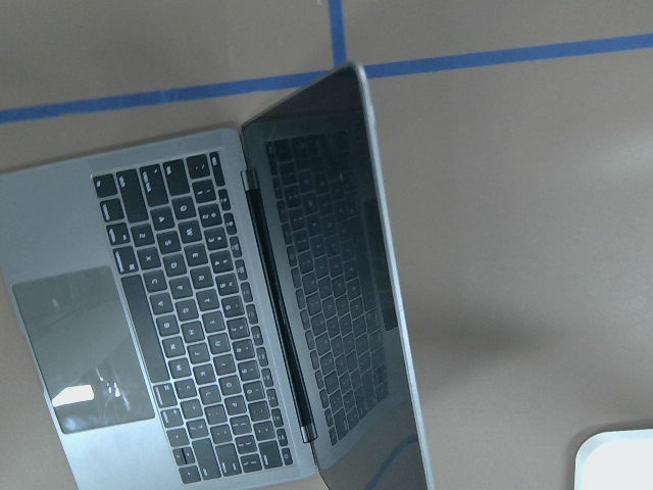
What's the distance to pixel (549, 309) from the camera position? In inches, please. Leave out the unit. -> 15.7
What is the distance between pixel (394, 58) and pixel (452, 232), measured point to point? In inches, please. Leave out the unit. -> 5.6
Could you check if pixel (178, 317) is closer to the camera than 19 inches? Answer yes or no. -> yes
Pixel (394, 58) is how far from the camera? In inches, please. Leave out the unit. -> 14.2
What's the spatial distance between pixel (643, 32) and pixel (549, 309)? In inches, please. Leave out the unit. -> 8.9
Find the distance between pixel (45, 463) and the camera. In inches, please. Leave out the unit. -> 16.8
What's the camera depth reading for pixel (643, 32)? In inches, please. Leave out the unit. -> 13.9
